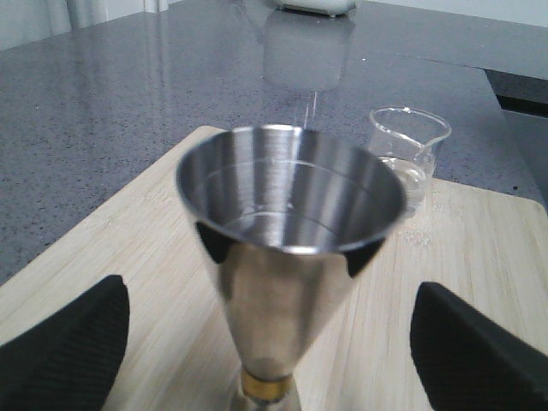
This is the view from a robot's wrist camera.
**What distance is there between the spot at (193,316) and the jigger at (291,197)? A rough figure will do.**
It comes to 11 cm.

**Which of the spot at (193,316) and the spot at (272,182) is at the greater distance from the camera?**
The spot at (193,316) is the farther one.

**Guess how far the jigger at (291,197) is from the lens. A rough figure will do.**
Roughly 11 cm.

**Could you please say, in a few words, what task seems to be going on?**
Handling a metal jigger

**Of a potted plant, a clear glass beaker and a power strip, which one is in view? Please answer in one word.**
Beaker

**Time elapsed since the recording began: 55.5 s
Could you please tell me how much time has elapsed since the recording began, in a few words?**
55.5 seconds

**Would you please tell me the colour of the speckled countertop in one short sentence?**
The speckled countertop is dark bluish-grey.

